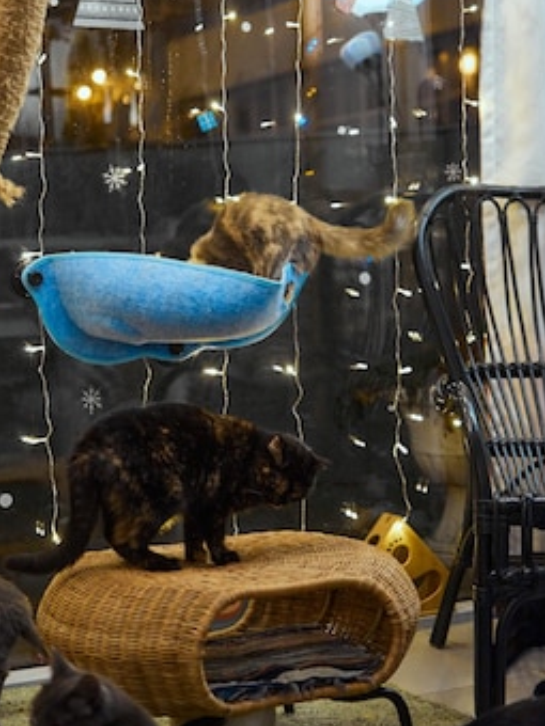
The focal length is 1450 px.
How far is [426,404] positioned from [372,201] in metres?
0.59

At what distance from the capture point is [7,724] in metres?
3.04

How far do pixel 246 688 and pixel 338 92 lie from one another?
1950 millimetres

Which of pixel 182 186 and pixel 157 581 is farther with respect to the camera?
pixel 182 186

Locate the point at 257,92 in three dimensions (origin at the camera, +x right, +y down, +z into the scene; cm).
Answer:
(-4, -70, 378)

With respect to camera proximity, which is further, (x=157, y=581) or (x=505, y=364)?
(x=505, y=364)

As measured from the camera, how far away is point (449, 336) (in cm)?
290

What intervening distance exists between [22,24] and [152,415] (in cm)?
74

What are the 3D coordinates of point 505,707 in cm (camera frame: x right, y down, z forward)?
(37, 54, 225)

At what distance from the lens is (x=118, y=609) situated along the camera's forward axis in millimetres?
2452

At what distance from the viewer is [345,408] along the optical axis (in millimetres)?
3970

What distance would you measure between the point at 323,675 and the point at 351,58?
1.95 meters

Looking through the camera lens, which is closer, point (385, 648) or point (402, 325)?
point (385, 648)

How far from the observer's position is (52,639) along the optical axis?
2564mm

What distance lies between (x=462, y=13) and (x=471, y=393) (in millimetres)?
1527

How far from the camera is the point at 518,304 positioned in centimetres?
321

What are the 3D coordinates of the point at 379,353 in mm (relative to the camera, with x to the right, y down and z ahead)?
(297, -27, 4010)

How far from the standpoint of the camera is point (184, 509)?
2704 millimetres

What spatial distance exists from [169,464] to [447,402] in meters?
1.10

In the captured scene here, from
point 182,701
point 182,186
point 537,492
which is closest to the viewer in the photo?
point 182,701

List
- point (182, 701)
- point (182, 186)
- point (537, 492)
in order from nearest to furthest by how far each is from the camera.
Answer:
1. point (182, 701)
2. point (537, 492)
3. point (182, 186)

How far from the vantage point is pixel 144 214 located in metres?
3.64

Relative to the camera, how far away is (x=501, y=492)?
281 cm
